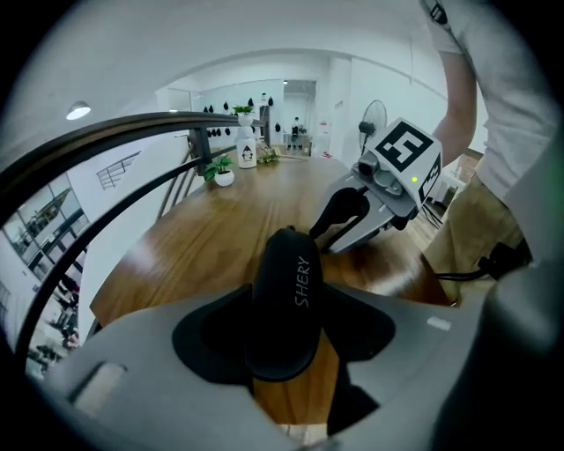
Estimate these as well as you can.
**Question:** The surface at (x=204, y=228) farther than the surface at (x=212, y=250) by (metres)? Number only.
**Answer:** 0.04

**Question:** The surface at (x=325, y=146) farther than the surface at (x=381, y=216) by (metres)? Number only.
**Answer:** 2.54

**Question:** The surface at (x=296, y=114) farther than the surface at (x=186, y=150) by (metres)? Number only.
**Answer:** 2.45

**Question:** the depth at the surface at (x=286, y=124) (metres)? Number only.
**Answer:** 4.61

